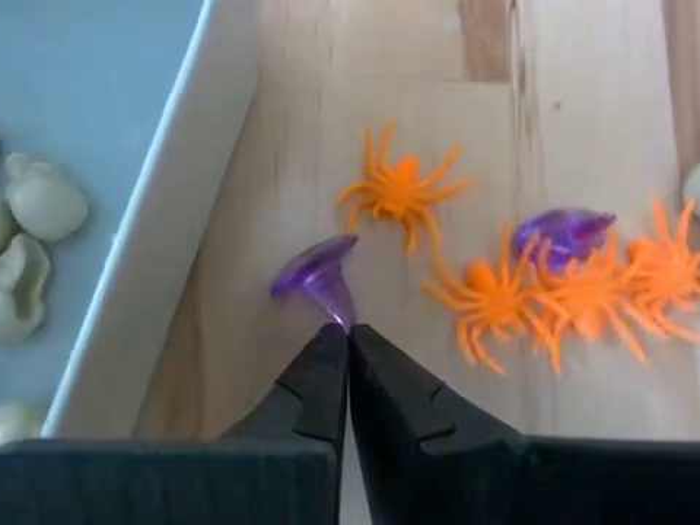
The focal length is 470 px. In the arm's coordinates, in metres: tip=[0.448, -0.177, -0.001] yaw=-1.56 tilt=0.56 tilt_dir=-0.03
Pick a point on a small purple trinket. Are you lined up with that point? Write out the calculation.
Small purple trinket: at (318, 273)
Spot straight below the gripper: (347, 349)
Offset right in the image ~ -0.008 m
Offset up in the image ~ 0.018 m
Image right, in the arm's axes = (cos(yaw), sin(yaw)) = (cos(-1.56), sin(-1.56)) = (0.011, -1.000)
Image up, in the arm's axes = (-sin(yaw), cos(yaw)) = (1.000, 0.011)
Move = offset right * image right + offset up * image up = -0.008 * (0.011, -1.000) + 0.018 * (1.000, 0.011) = (0.018, 0.008) m
New position = tip + move = (0.448, -0.177) + (0.018, 0.008) = (0.466, -0.169) m
Length of the move = sqrt(0.018**2 + 0.008**2) = 0.01970 m
Lined up (within 0.02 m)? 0.01970 < 0.02, so yes
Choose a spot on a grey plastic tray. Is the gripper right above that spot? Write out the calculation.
Grey plastic tray: at (150, 248)
Spot straight below the gripper: (347, 349)
Offset right in the image ~ -0.035 m
Offset up in the image ~ 0.013 m
Image right, in the arm's axes = (cos(yaw), sin(yaw)) = (cos(-1.56), sin(-1.56)) = (0.011, -1.000)
Image up, in the arm's axes = (-sin(yaw), cos(yaw)) = (1.000, 0.011)
Move = offset right * image right + offset up * image up = -0.035 * (0.011, -1.000) + 0.013 * (1.000, 0.011) = (0.013, 0.035) m
New position = tip + move = (0.448, -0.177) + (0.013, 0.035) = (0.461, -0.142) m
Length of the move = sqrt(0.013**2 + 0.035**2) = 0.037 m
Lined up (within 0.02 m)? 0.037 >= 0.02, so no
